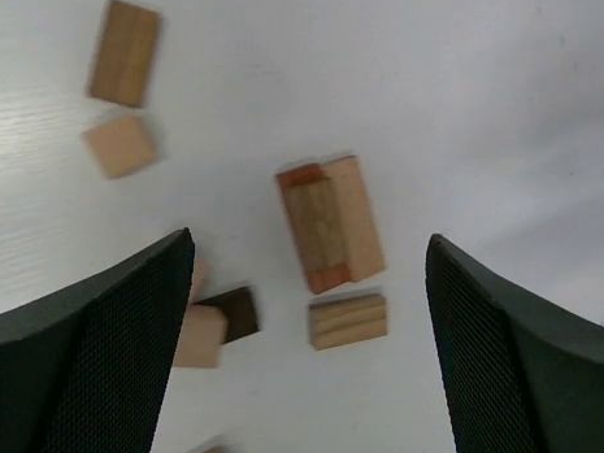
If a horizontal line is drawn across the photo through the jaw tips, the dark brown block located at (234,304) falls below it.
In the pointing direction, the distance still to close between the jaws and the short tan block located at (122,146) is 11.6 cm.
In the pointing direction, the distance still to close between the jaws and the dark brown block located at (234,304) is 6.7 cm.
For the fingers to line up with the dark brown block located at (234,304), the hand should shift 5.6 cm to the left.
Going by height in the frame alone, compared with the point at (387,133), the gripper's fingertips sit lower.
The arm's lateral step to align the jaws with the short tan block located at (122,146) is 11.2 cm to the left.
